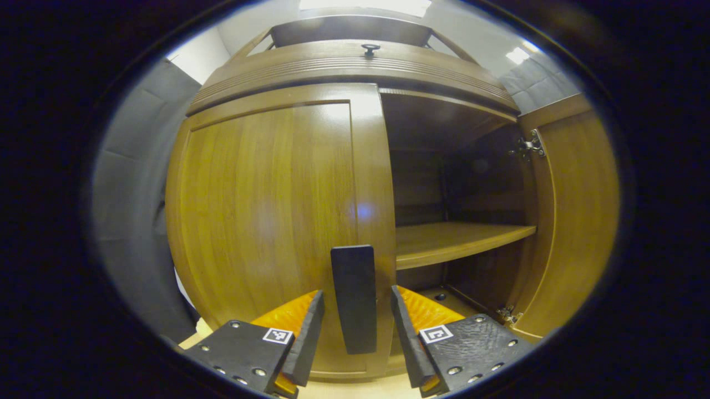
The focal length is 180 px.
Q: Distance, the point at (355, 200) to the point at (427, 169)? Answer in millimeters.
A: About 456 mm.
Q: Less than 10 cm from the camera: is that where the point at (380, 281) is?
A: Nope.
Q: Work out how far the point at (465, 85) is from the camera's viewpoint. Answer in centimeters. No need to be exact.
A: About 18 cm.
